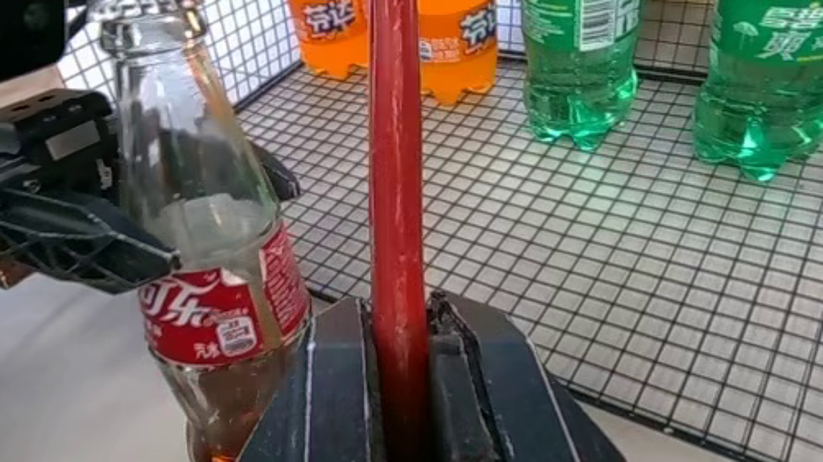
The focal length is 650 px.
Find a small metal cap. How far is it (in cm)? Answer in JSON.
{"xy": [146, 13], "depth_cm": 16.9}
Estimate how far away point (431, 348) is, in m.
0.08
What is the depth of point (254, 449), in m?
0.07
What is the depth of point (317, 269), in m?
0.33
